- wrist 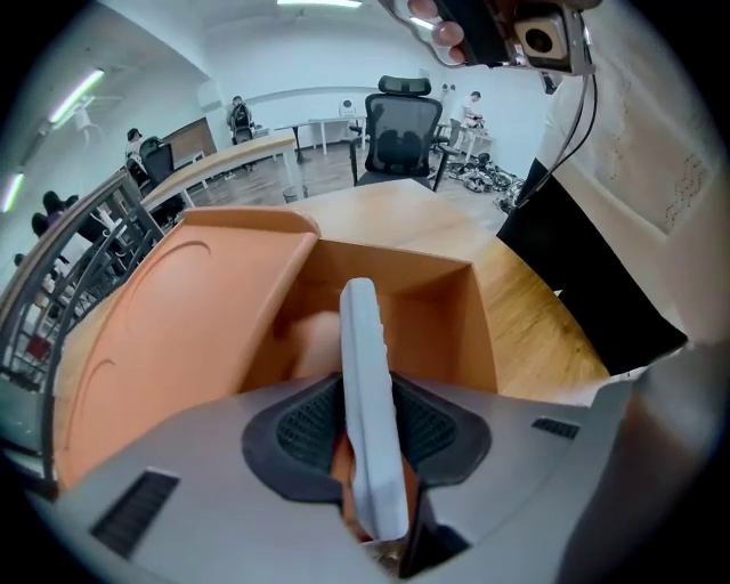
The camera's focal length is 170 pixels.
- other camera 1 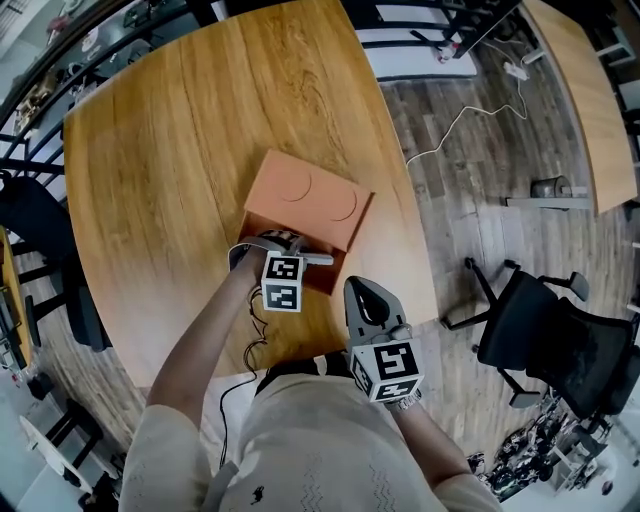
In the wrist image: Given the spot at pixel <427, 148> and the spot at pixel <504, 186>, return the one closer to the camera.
Between the spot at pixel <427, 148> and the spot at pixel <504, 186>, the one closer to the camera is the spot at pixel <427, 148>.
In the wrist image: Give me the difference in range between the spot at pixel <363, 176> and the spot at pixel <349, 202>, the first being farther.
Subtracting the depth of the spot at pixel <349, 202> from that of the spot at pixel <363, 176> gives 34.8 inches.
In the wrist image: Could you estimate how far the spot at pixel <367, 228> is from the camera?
The spot at pixel <367, 228> lies at roughly 9.7 inches from the camera.
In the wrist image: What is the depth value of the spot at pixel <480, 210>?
The camera sees the spot at pixel <480, 210> at a depth of 79.0 inches.
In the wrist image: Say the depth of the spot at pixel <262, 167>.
The depth of the spot at pixel <262, 167> is 113.8 inches.
